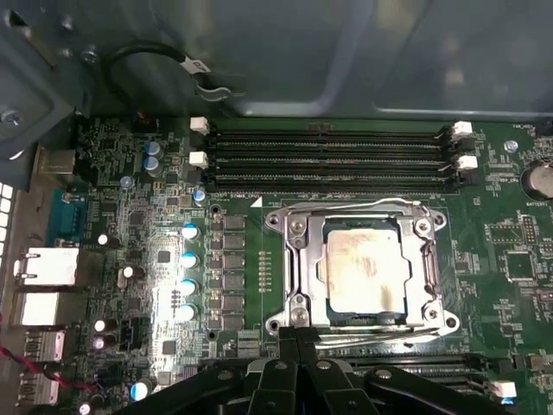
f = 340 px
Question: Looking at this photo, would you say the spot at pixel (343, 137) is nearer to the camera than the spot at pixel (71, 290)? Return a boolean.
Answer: false

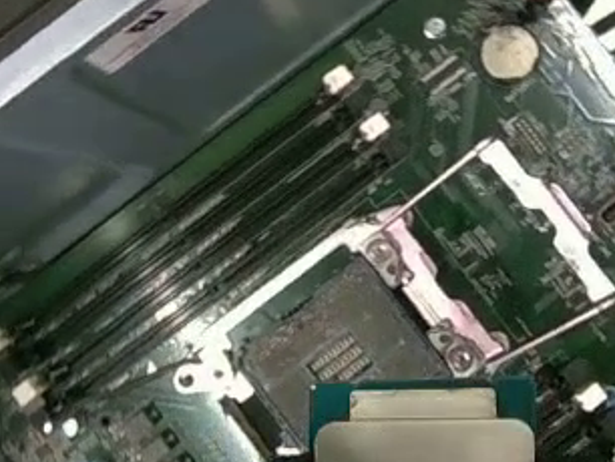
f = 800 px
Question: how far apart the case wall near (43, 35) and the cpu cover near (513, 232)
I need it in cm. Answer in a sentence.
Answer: From the case wall near (43, 35) to the cpu cover near (513, 232) it is 18.3 centimetres.

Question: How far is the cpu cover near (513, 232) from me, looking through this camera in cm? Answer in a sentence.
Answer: From the lens, the cpu cover near (513, 232) is about 27.7 centimetres away.

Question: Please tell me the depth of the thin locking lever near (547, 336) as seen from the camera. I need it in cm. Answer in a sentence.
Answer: The distance from the camera to the thin locking lever near (547, 336) is 27.3 centimetres.

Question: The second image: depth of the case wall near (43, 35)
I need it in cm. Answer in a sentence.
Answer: The z-distance from the camera to the case wall near (43, 35) is 14.1 centimetres.

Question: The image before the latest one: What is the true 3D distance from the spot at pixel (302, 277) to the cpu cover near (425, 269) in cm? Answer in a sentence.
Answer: In the real scene, the spot at pixel (302, 277) and the cpu cover near (425, 269) are separated by 6.6 centimetres, point to point.

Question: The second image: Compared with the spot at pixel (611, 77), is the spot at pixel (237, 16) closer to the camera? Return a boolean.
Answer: true

